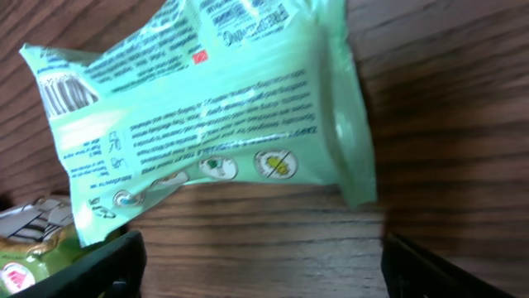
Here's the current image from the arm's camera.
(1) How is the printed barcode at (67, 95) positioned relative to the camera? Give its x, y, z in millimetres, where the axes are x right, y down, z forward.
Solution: (-72, -19, 98)
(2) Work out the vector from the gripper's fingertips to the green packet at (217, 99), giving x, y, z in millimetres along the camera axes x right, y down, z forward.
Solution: (-13, -49, -14)
